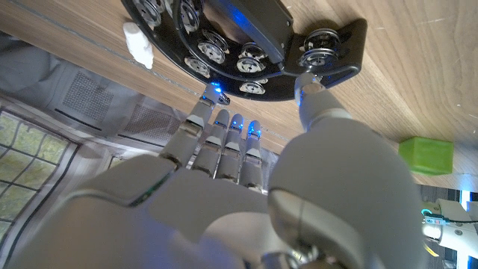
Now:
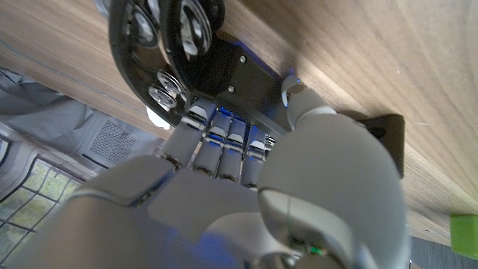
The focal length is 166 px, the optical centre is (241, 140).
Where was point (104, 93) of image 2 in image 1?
[73, 29]
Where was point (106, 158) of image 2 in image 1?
[83, 113]
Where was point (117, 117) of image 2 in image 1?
[90, 69]
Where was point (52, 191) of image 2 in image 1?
[27, 146]
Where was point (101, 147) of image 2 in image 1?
[75, 102]
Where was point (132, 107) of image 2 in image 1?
[108, 48]
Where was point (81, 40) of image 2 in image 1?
out of view
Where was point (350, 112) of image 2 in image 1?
[325, 22]
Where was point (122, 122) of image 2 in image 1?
[96, 75]
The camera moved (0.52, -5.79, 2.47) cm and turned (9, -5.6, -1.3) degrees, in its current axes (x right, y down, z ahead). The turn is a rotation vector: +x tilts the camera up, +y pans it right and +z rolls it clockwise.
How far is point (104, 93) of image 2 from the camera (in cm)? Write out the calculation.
Same point in image 1: (73, 29)
Lens distortion: small, but non-square pixels can throw off triangulation
Estimated depth ≈ 35.9 cm
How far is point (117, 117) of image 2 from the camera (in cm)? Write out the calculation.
Same point in image 1: (90, 69)
Lens distortion: small, but non-square pixels can throw off triangulation
Estimated depth ≈ 56.2 cm
